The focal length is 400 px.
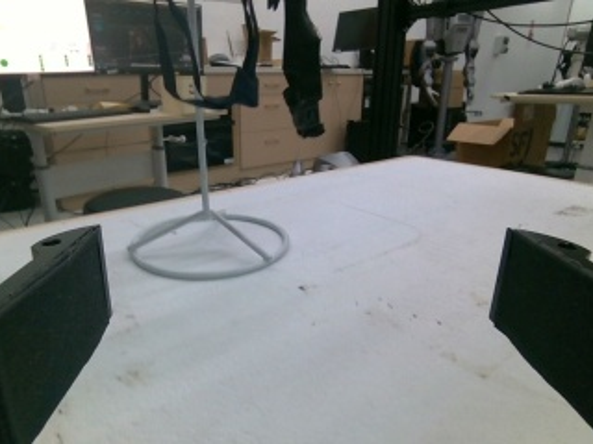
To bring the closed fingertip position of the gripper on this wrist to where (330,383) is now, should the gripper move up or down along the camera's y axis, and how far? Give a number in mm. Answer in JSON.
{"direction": "down", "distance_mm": 71}

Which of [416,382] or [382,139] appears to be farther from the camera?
[382,139]

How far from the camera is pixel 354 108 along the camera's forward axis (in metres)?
3.620

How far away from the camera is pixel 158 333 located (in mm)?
227

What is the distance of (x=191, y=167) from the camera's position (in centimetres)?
284.9

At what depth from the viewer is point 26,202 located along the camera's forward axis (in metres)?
2.364

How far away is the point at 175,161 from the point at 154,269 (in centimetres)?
261.5

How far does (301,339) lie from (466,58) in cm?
396.8

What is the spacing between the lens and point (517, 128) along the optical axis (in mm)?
2214

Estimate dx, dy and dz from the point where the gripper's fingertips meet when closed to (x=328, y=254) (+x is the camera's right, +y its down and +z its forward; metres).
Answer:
(0.027, 0.019, 0.223)

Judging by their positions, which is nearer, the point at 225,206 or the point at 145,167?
the point at 225,206

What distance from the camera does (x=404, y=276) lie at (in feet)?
0.992

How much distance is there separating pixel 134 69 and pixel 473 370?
193.6 cm

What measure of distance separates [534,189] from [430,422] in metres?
0.457

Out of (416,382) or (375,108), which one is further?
(375,108)

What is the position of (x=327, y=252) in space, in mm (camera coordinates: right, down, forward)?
(25, 26, 342)

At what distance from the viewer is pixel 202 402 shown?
180mm

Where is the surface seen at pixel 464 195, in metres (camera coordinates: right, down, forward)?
(0.203, -0.033, 0.511)

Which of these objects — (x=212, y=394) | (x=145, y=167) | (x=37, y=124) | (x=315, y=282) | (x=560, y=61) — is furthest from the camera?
(x=560, y=61)

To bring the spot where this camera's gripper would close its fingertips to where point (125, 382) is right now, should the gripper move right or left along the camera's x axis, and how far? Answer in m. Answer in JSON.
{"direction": "left", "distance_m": 0.083}

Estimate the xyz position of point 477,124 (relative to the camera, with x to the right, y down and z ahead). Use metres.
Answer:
(1.030, -0.560, 2.408)

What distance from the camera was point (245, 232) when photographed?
1.249 feet

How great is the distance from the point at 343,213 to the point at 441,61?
368.3 centimetres

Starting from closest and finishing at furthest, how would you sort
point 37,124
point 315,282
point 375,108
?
point 315,282 < point 37,124 < point 375,108

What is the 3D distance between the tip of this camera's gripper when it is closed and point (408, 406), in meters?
0.115

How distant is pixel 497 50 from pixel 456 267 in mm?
5458

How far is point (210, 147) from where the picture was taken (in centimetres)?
289.8
